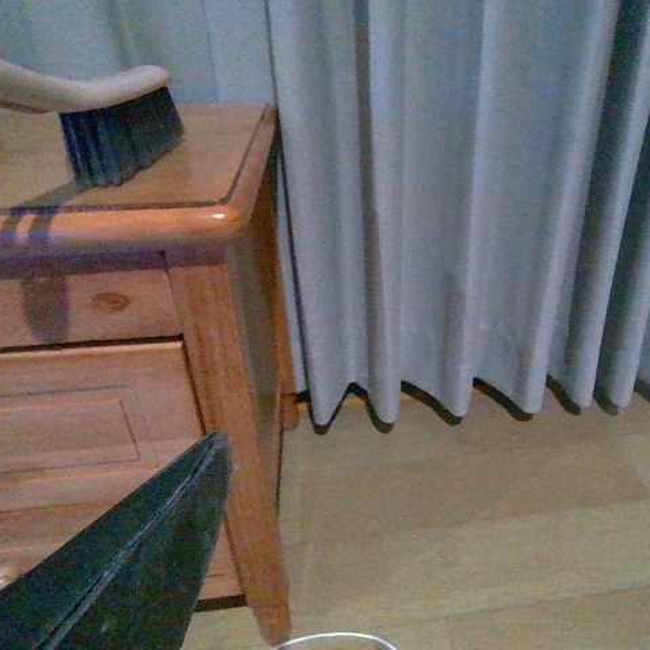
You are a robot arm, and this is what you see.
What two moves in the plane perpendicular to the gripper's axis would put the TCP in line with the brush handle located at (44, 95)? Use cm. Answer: Go 22.4 cm left and 3.2 cm up.
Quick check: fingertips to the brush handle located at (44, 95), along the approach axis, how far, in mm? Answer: Roughly 274 mm.
